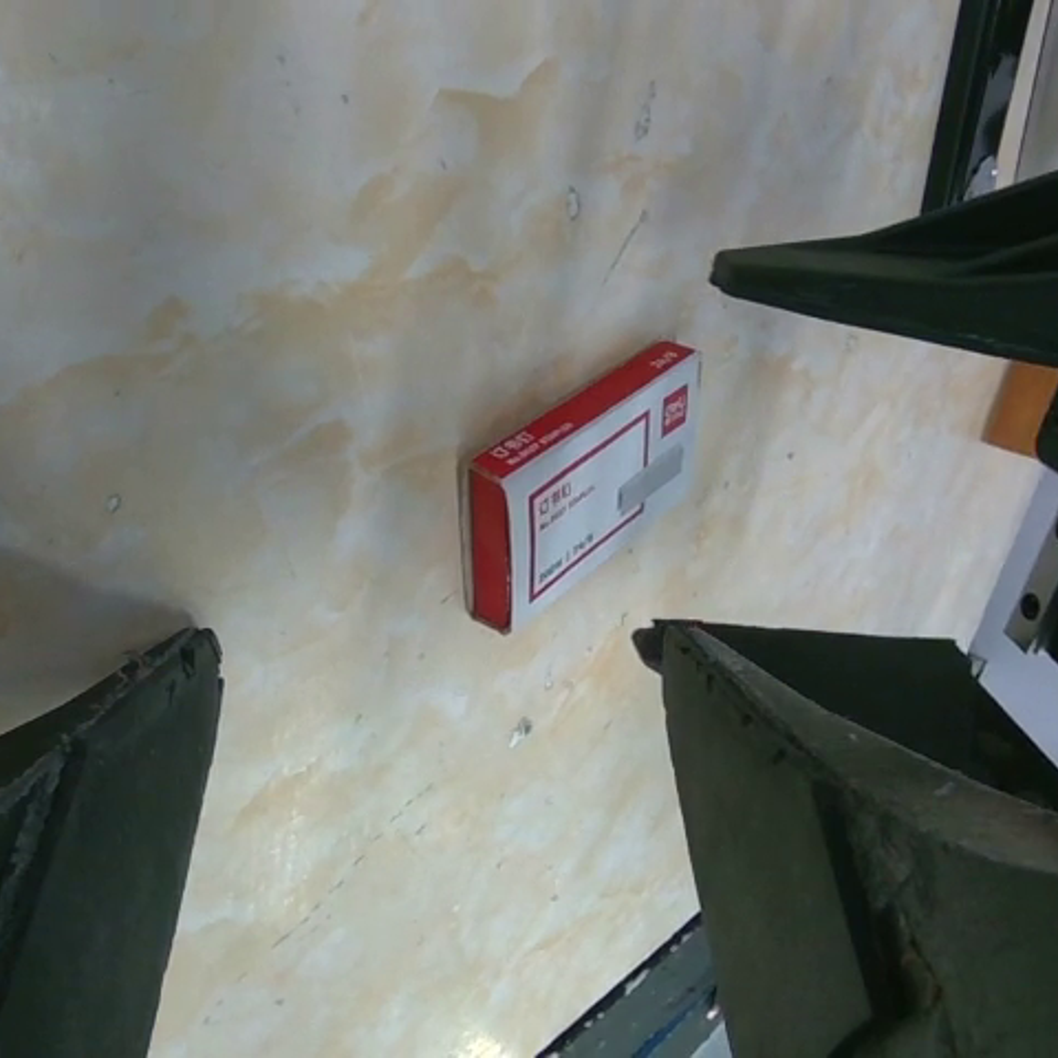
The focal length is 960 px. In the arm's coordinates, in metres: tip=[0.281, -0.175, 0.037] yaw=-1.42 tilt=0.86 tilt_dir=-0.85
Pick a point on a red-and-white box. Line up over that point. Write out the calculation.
Red-and-white box: pixel (583, 486)
Where the gripper would land: (320, 587)
Error right in the picture ≈ 0.059 m
Error up in the picture ≈ 0.005 m
Picture right, in the arm's axes = (cos(yaw), sin(yaw)) = (cos(-1.42), sin(-1.42)) = (0.150, -0.989)
Picture up, in the arm's axes = (-sin(yaw), cos(yaw)) = (0.989, 0.150)
Move = error right × picture right + error up × picture up = 0.059 × (0.150, -0.989) + 0.005 × (0.989, 0.150) = (0.014, -0.058) m
Goal = tip + move = (0.281, -0.175) + (0.014, -0.058) = (0.295, -0.233) m
Length of the move = √(0.014² + (-0.058)²) = 0.060 m
Lined up already (within 0.02 m)? 0.060 ≥ 0.02, so no
